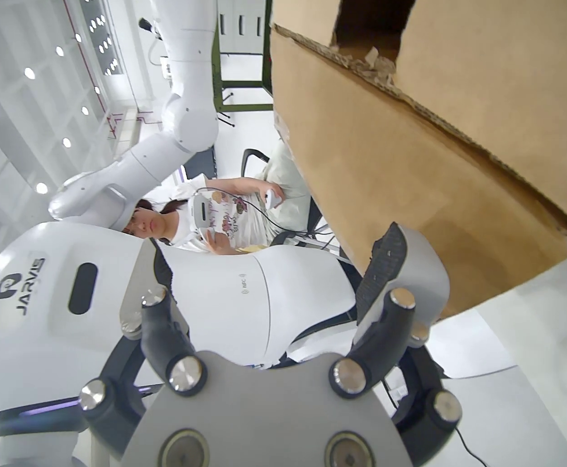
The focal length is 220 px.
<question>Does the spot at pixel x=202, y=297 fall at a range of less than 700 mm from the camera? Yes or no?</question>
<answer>Yes.</answer>
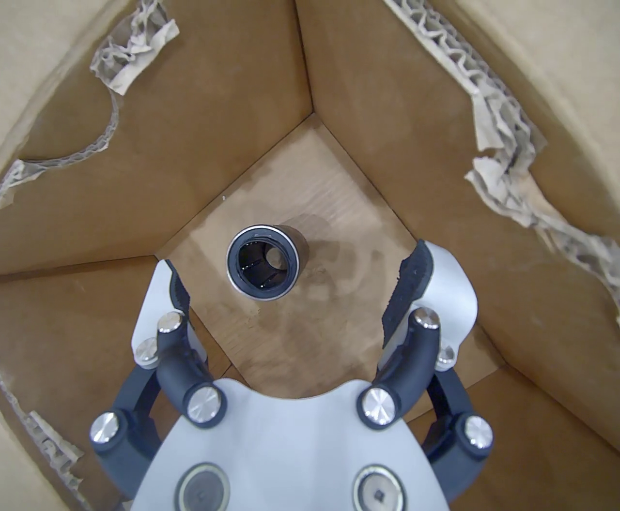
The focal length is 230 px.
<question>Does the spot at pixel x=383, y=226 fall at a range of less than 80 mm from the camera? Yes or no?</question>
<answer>No.</answer>
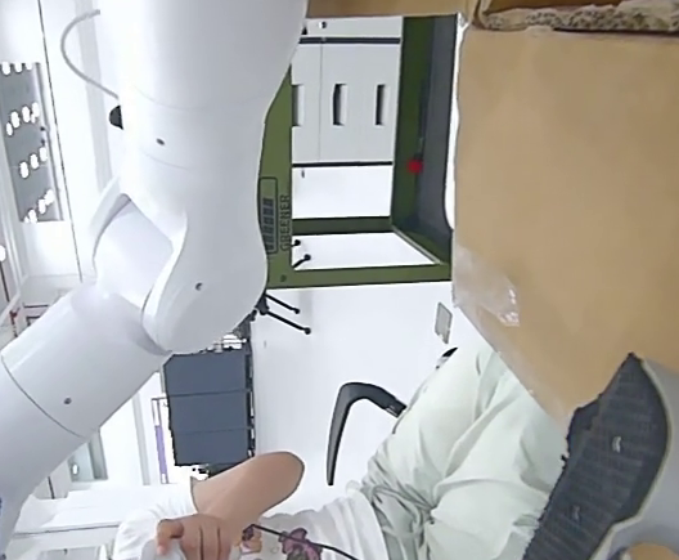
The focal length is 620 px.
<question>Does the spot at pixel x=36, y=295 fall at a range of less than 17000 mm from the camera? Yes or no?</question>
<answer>Yes.</answer>
